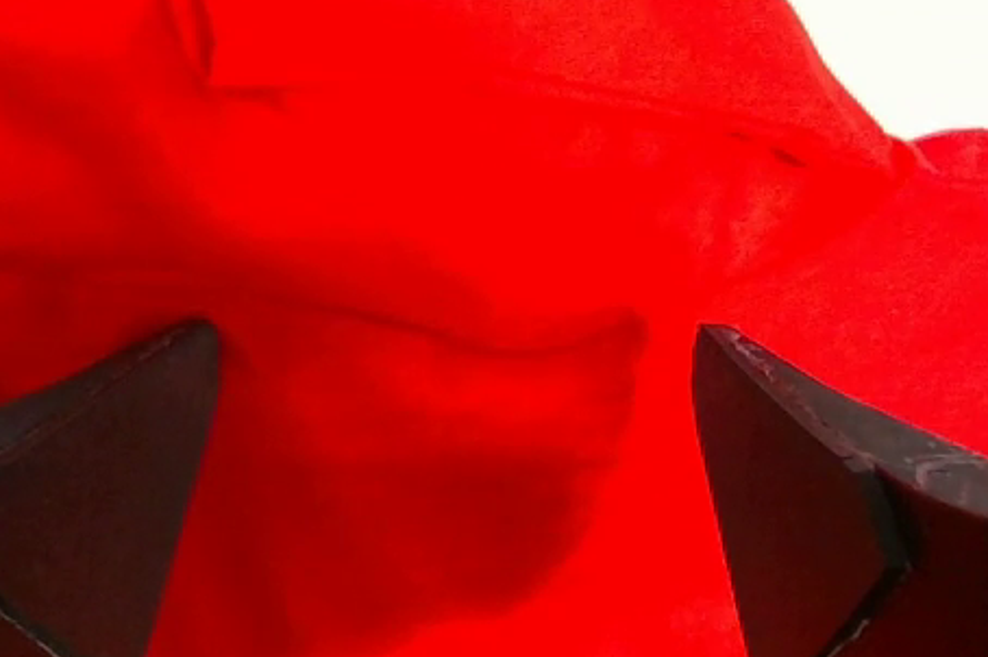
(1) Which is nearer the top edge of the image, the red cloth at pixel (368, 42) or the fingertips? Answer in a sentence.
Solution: The red cloth at pixel (368, 42) is nearer the top of the image than the fingertips.
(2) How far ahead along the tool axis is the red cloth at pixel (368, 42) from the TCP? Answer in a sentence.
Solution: Counting only the direction the gripper points, the red cloth at pixel (368, 42) is ahead of the jaw tips by 0.033 m.
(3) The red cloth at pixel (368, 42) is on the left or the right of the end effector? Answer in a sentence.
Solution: To grasp the red cloth at pixel (368, 42), the jaws have to slide left.
